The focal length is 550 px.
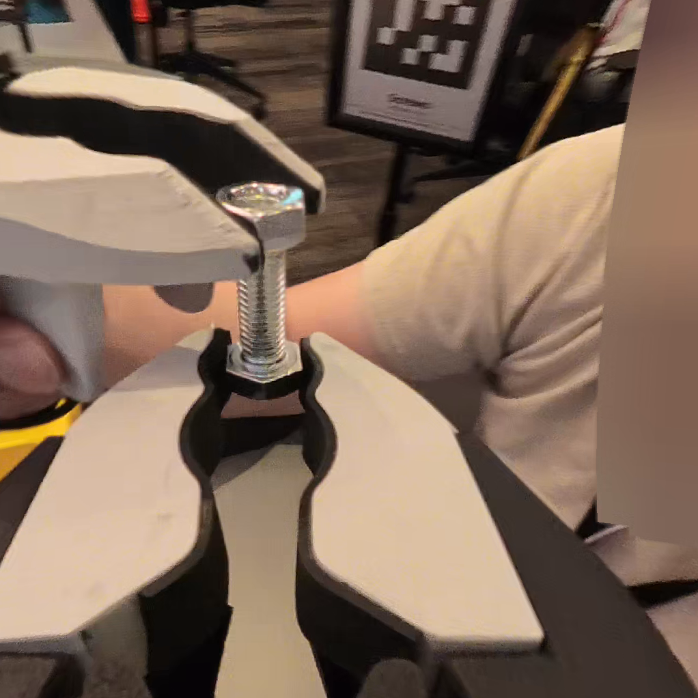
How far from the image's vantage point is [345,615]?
0.223ft

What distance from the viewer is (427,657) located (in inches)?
2.48

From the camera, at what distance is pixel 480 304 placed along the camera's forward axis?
0.359 m

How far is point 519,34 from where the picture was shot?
72.5 cm

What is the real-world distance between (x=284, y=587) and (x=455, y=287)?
232mm

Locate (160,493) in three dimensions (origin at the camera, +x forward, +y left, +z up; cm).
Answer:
(7.8, 2.9, -2.2)

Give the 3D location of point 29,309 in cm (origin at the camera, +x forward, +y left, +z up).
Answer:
(10.8, 6.8, 0.8)

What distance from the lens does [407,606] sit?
67 millimetres

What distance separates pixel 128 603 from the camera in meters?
0.062

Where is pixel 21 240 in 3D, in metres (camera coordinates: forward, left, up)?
(0.085, 0.055, 0.018)

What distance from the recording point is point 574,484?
37.0cm

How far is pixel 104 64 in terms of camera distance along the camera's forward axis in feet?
0.476

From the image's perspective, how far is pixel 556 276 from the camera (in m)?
0.337
